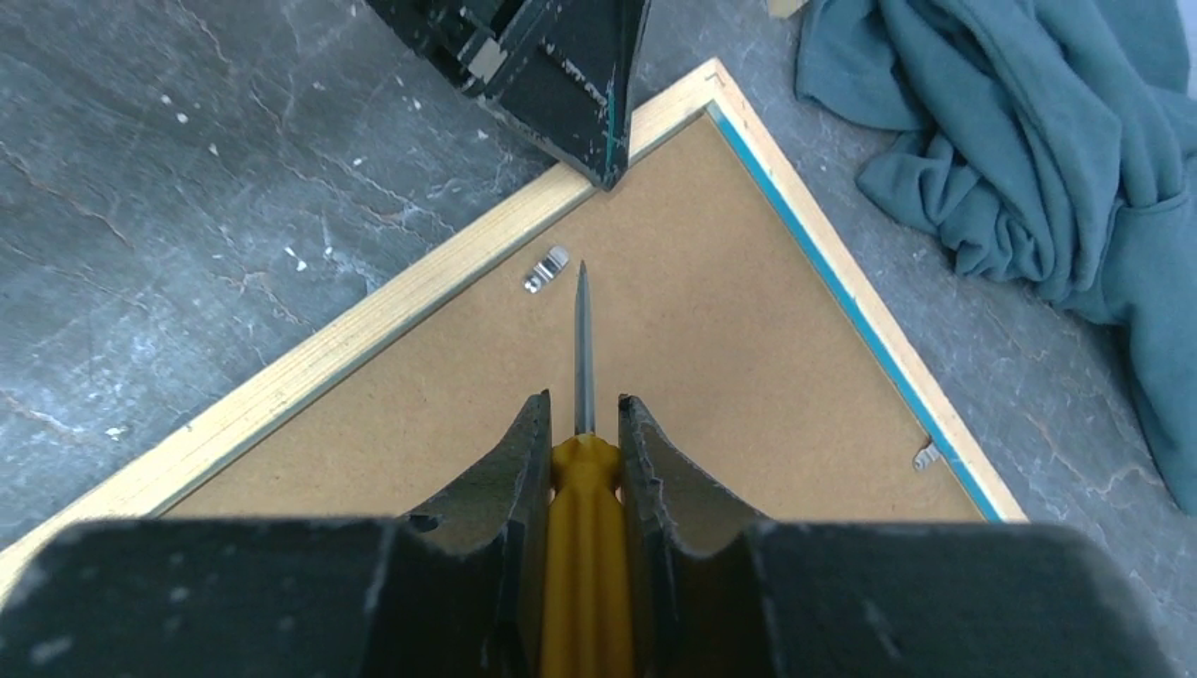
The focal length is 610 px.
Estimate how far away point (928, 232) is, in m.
0.32
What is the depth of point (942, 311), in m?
0.32
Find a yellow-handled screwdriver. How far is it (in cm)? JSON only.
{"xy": [587, 650], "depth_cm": 8.8}
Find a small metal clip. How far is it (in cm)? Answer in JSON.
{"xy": [546, 269], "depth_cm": 23.0}
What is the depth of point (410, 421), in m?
0.21
